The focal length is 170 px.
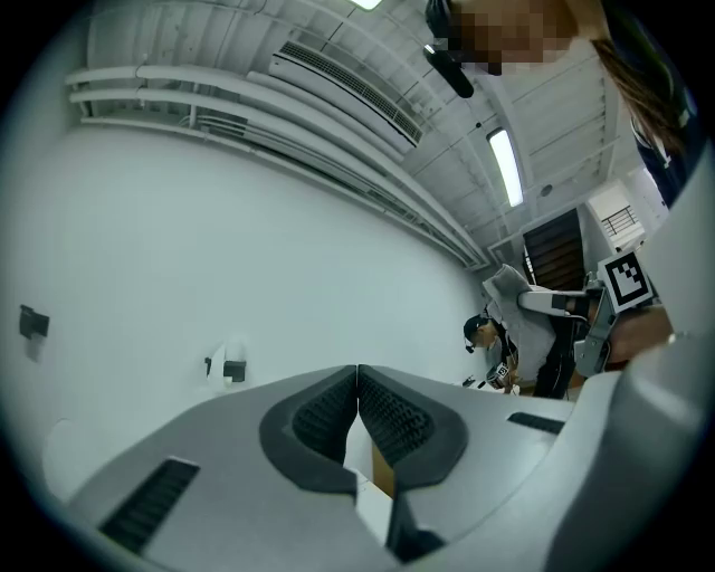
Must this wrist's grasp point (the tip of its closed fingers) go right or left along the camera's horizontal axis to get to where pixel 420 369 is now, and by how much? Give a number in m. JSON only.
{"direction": "right", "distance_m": 0.565}

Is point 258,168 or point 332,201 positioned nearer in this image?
point 258,168

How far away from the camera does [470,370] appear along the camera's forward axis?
2.081m

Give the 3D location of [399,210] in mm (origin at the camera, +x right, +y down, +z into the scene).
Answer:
(483, -856, 1868)

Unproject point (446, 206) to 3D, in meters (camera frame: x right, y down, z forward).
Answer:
(1.287, -1.131, 2.186)

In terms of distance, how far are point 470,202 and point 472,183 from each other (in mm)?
371

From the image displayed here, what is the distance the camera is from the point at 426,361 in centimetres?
149.3

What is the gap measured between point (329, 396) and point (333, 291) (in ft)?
3.544

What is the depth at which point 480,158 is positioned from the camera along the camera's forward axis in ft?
4.575

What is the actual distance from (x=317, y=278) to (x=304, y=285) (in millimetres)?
109

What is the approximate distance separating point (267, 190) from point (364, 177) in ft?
2.780

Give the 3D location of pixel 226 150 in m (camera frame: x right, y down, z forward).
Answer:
(-1.037, -1.049, 0.915)

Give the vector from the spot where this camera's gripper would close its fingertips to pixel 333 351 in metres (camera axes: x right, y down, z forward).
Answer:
(-0.161, 0.369, 0.889)

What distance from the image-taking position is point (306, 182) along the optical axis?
1.316m

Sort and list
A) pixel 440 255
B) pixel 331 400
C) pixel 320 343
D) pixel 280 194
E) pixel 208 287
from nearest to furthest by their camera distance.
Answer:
pixel 331 400, pixel 208 287, pixel 320 343, pixel 280 194, pixel 440 255

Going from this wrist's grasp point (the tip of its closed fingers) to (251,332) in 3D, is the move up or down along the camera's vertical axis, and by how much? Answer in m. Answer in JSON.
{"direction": "down", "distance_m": 0.199}

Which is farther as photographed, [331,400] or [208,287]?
[208,287]

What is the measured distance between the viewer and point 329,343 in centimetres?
100.1

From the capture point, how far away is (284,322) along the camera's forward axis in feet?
2.907

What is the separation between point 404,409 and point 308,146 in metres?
1.602

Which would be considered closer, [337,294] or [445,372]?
[337,294]

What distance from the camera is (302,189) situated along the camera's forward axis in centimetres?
126.2

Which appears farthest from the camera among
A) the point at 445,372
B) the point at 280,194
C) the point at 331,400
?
the point at 445,372

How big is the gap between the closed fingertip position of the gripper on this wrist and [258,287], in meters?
0.935

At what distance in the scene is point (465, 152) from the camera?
1.387 m

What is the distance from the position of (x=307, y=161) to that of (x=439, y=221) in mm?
1759

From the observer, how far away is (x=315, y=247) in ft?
3.853
